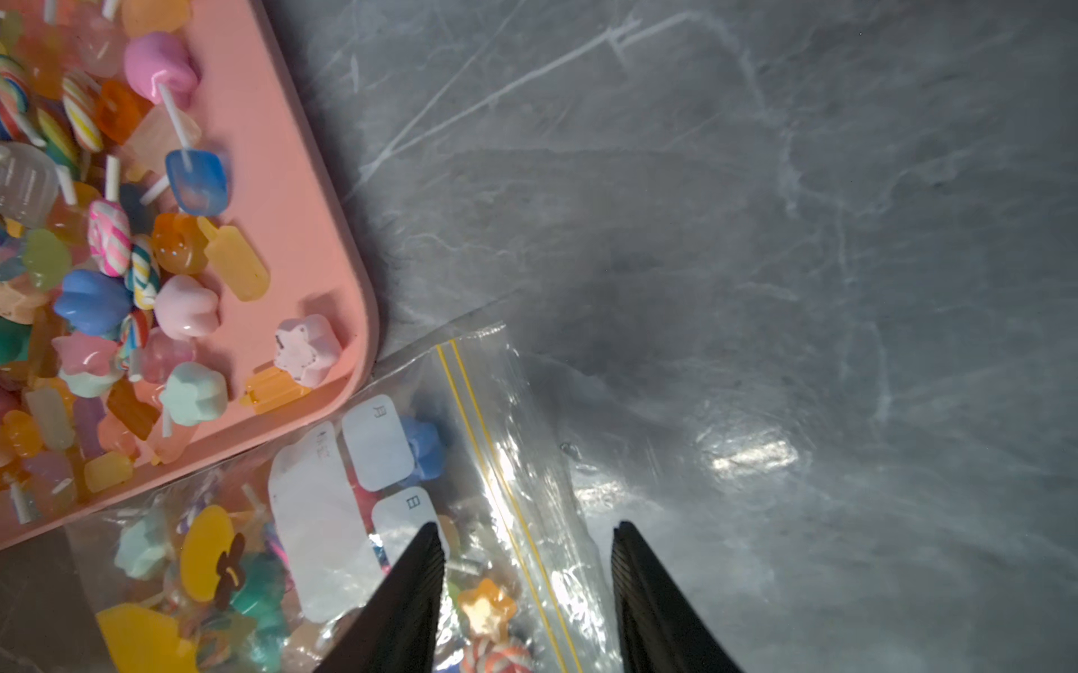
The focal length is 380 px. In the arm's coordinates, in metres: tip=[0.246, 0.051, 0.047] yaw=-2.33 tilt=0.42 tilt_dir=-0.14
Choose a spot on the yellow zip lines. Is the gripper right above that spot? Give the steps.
Yellow zip lines: pixel (493, 467)
Going straight down, the gripper lands at: (556, 469)
Offset right in the image ≈ -0.024 m
Offset up in the image ≈ -0.002 m
Image right, in the arm's axes = (cos(yaw), sin(yaw)) = (cos(-2.33), sin(-2.33)) = (-0.688, -0.725)
Image up, in the arm's axes = (-sin(yaw), cos(yaw)) = (0.725, -0.688)
Move = offset right * image right + offset up * image up = -0.024 * (-0.688, -0.725) + (-0.002) * (0.725, -0.688) = (0.015, 0.019) m
New position = tip + move = (0.246, 0.051) + (0.015, 0.019) = (0.261, 0.070) m
Length of the move = sqrt(0.015^2 + 0.019^2) = 0.024 m
Lined up (within 0.02 m)? 0.024 >= 0.02, so no
